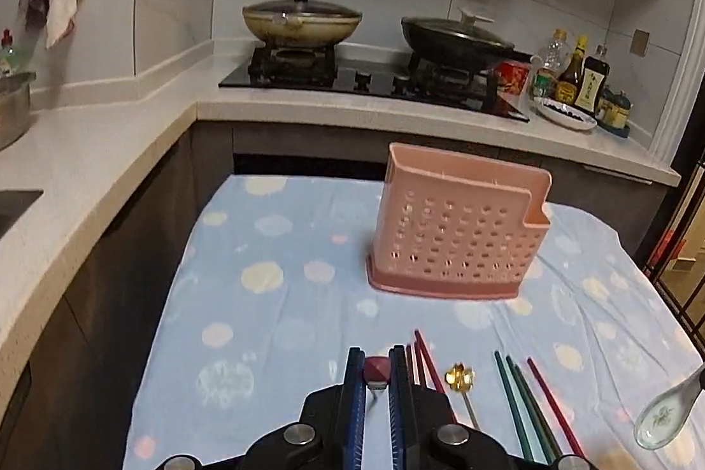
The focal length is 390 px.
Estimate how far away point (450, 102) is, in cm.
88.0
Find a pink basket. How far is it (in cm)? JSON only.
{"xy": [462, 229], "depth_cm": 38.4}
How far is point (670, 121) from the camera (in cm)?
90.7
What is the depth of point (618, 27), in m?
1.09
